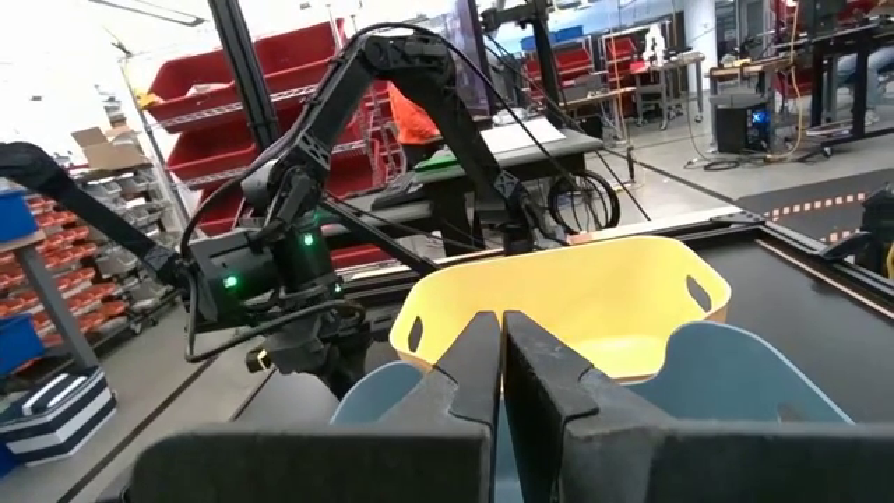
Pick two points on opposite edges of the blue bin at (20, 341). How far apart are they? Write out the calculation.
Physical span: about 28.3 cm
Edges: (22, 315), (22, 363)
Apparent span = 363 - 315 = 48 px
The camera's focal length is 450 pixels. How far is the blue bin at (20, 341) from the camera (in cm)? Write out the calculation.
Distance = focal length * physical span / apparent span = 450 * 28.3 / 48 = 265.3 cm
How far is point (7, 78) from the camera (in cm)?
348.5
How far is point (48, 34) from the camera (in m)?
3.524
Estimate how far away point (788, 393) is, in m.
0.269
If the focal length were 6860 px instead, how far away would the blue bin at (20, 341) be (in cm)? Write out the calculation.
Distance = focal length * physical span / apparent span = 6860 * 28.3 / 48 = 4044.5 cm
